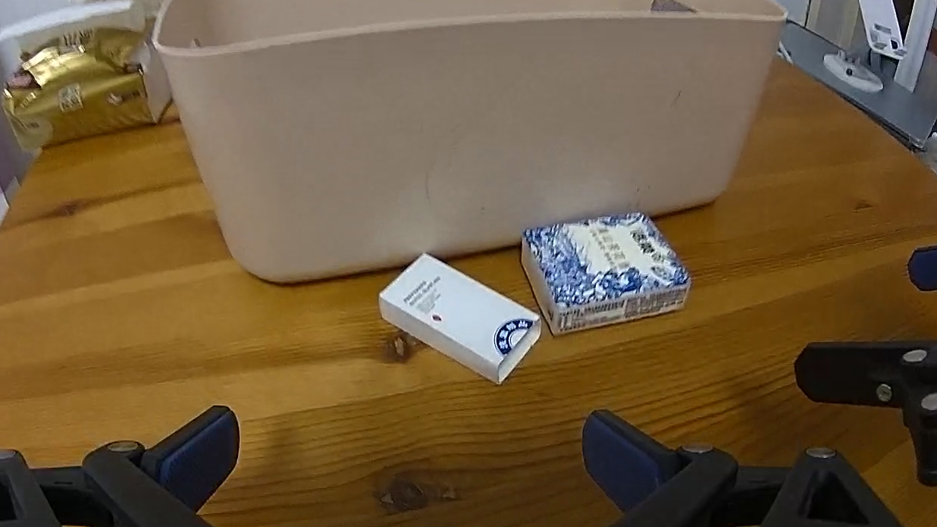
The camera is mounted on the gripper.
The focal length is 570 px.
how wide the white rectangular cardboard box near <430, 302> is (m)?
0.033
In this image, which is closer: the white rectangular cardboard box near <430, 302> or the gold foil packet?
white rectangular cardboard box
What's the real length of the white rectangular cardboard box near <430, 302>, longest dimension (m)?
0.062
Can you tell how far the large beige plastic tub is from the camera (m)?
0.188
